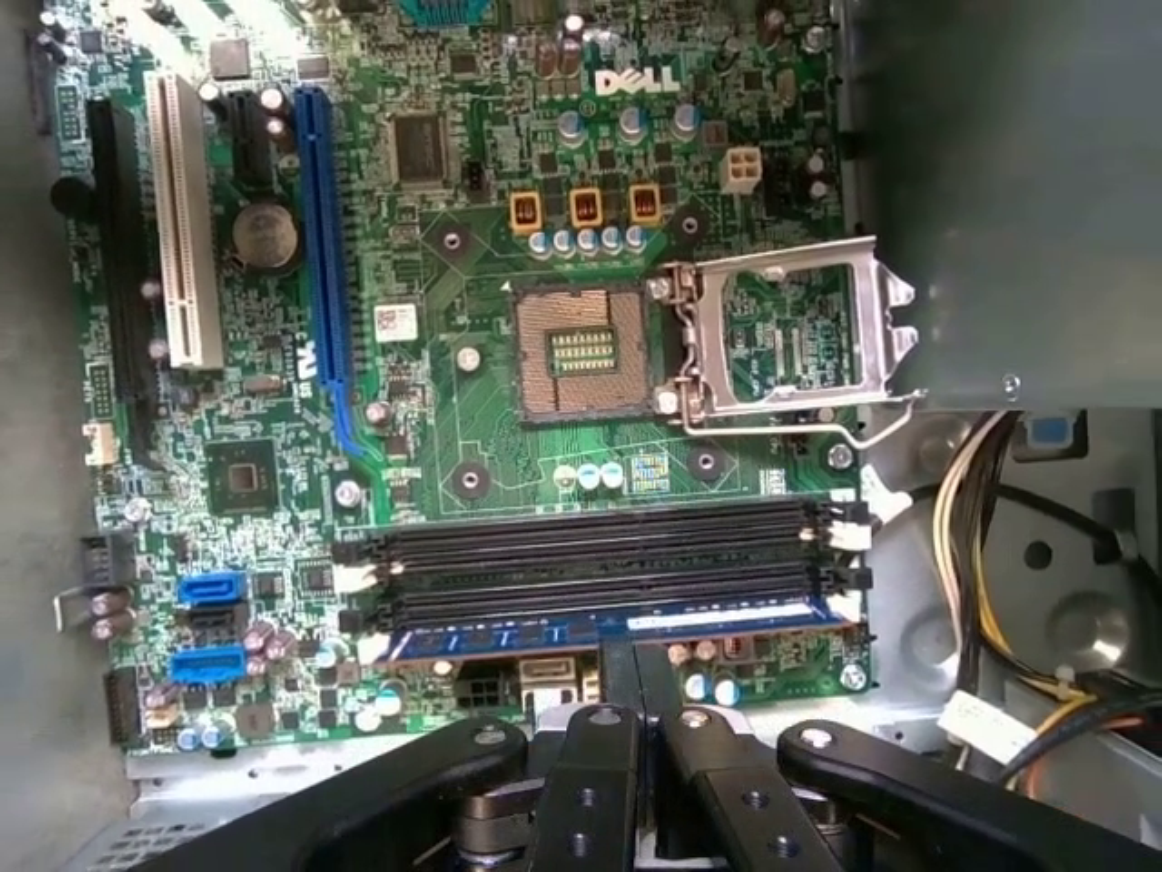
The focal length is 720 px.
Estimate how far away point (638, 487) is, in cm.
22.9
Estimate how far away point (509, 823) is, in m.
0.102
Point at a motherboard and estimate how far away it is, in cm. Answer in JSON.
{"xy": [454, 409], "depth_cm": 22.7}
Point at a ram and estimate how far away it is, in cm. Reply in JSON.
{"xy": [545, 638], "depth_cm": 20.9}
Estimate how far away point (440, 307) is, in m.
0.225
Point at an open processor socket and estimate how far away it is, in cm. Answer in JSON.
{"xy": [583, 351], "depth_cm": 22.6}
